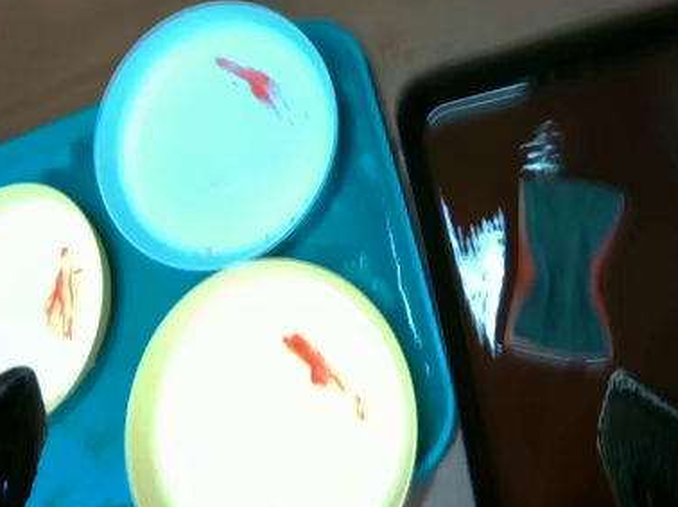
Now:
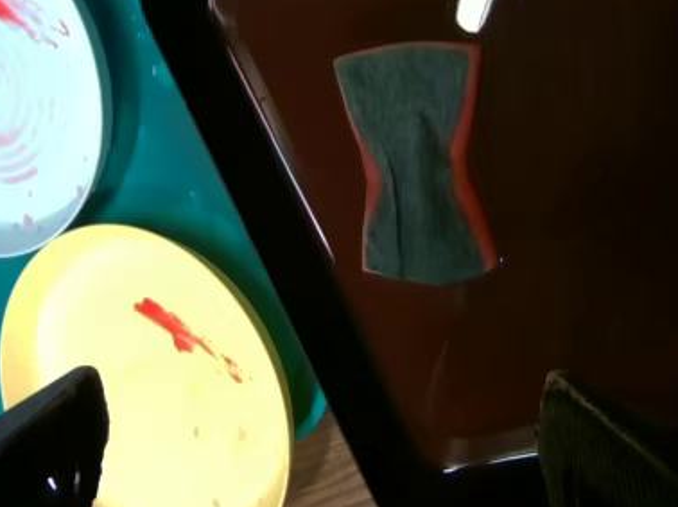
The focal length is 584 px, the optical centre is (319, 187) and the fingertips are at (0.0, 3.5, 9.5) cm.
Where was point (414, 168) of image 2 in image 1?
[572, 266]
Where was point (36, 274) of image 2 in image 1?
[205, 292]
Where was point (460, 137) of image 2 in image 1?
[600, 254]
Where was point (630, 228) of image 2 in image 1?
out of view
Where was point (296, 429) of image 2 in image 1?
[416, 467]
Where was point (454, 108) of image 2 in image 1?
[605, 231]
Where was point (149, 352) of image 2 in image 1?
[284, 379]
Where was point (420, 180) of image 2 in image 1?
[575, 276]
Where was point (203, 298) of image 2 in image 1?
[353, 339]
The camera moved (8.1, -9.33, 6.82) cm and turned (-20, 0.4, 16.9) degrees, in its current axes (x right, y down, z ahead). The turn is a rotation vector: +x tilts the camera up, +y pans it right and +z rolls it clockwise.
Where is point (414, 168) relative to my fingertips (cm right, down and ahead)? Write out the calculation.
Same point in image 1: (572, 266)
Lens distortion: small
Without the rotation = (572, 266) rotated by (20, -0.4, -16.9) degrees = (558, -17)
Parallax in y = -17 − 168 = -185 px
Pixels from centre = -17 − 187 = -204 px
Depth = (focal length × move down − pixels from centre × move ahead) ÷ parallax = (584 × (-9.33) − (-204) × 6.82) ÷ (-185) = (-5448.72 − (-1391.28)) ÷ (-185) = -4057.44 ÷ (-185) = 21.9 cm
Right of the camera = (x − centre x) × depth ÷ focal length = (414 − 319) × 21.9 ÷ 584 = 3.6 cm
Down from the camera = (y − centre y) × depth ÷ focal length = (168 − 187) × 21.9 ÷ 584 = -0.7 cm
Offset = (right, down, depth) − fingertips = (3.6, -0.7, 21.9) − (0.0, 3.5, 9.5) = (3.6, -4.2, 12.4) cm
Between the fingers? no
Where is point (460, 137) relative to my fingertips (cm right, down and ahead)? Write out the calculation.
Same point in image 1: (600, 254)
Lens distortion: small
Without the rotation = (600, 254) rotated by (20, -0.4, -16.9) degrees = (585, -39)
Parallax in y = -39 − 137 = -176 px
Pixels from centre = -39 − 187 = -226 px
Depth = (focal length × move down − pixels from centre × move ahead) ÷ parallax = (584 × (-9.33) − (-226) × 6.82) ÷ (-176) = (-5448.72 − (-1541.32)) ÷ (-176) = -3907.4 ÷ (-176) = 22.2 cm
Right of the camera = (x − centre x) × depth ÷ focal length = (460 − 319) × 22.2 ÷ 584 = 5.4 cm
Down from the camera = (y − centre y) × depth ÷ focal length = (137 − 187) × 22.2 ÷ 584 = -1.9 cm
Offset = (right, down, depth) − fingertips = (5.4, -1.9, 22.2) − (0.0, 3.5, 9.5) = (5.4, -5.4, 12.7) cm
Between the fingers? no
